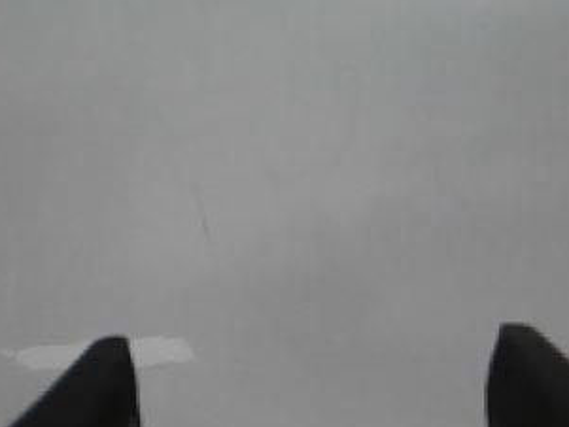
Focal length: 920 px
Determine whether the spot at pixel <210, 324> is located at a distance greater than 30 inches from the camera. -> nope
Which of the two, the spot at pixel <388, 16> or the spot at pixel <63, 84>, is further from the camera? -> The spot at pixel <63, 84> is further away.
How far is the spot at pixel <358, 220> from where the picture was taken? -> Around 10.3 inches.
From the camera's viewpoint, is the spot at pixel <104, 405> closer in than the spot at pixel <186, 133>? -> yep
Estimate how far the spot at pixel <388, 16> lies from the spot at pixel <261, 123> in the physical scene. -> About 1.9 inches.
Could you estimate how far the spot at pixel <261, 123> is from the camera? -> The depth is 10.7 inches.
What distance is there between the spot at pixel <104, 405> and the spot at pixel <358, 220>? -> I'd say 6.7 inches.
